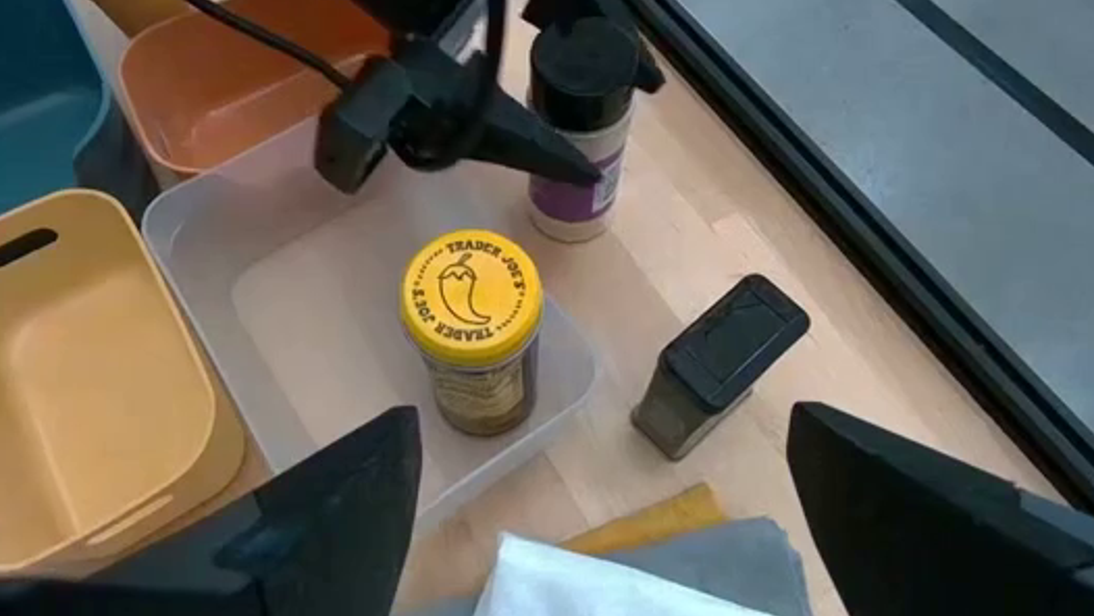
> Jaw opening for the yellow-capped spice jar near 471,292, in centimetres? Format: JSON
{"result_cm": 4.4}
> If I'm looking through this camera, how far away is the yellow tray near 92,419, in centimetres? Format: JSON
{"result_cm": 32.3}
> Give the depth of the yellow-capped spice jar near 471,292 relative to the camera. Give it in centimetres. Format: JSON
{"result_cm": 23.0}
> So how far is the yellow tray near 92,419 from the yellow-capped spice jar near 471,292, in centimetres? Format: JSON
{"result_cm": 22.0}
